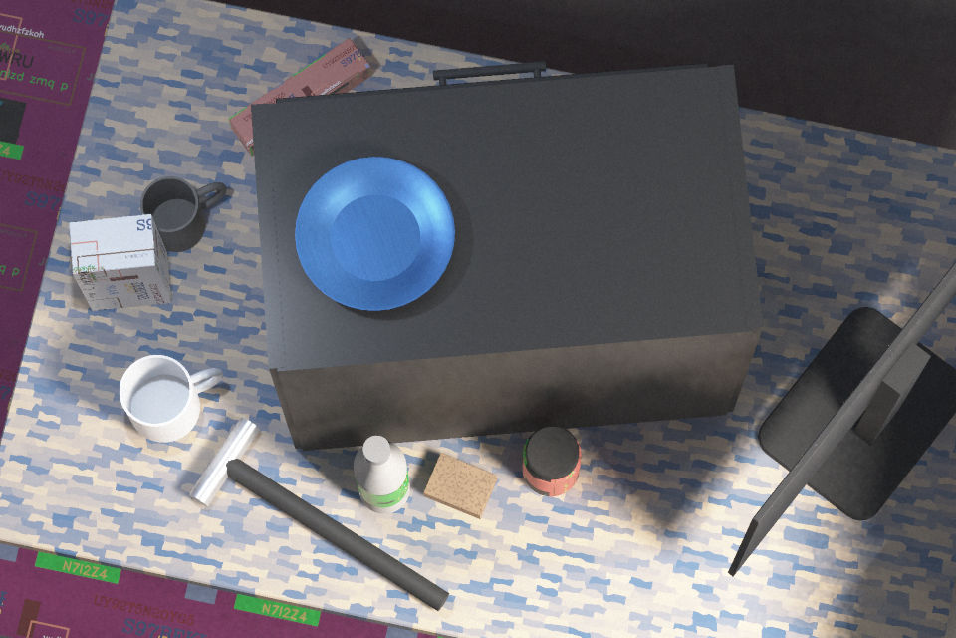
**Question:** Estimate the real-world distance between the box near (119, 262) and the mug near (178, 210). Use meters. Roughly is fine.
**Answer:** 0.2

**Question:** How far is pixel (310, 13) away from pixel (568, 414), in meters? Roughly is fine.
**Answer:** 0.9

**Question:** Say the depth of pixel (310, 13). Use meters. Roughly is fine.
**Answer:** 4.1

**Question:** Pixel (509, 431) or pixel (925, 141), which one's closer?
**Answer:** pixel (509, 431)

**Question:** Give the depth of pixel (71, 626) relative to the camera. Use meters. Roughly is fine.
**Answer:** 4.3

